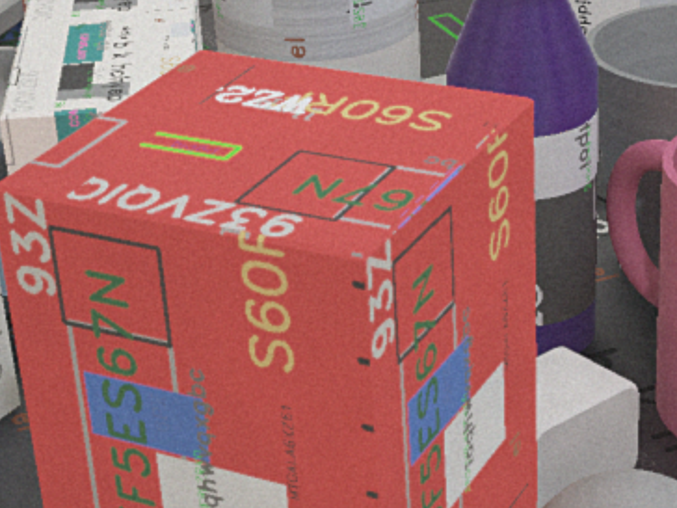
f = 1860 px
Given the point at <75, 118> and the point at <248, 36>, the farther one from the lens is the point at <248, 36>.
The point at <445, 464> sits 31.5 cm from the camera.
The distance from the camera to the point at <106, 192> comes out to 29.8 cm.
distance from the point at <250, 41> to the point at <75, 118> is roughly 38.2 cm
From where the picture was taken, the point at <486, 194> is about 31.1 cm away.
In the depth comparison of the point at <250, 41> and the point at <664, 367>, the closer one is the point at <664, 367>.
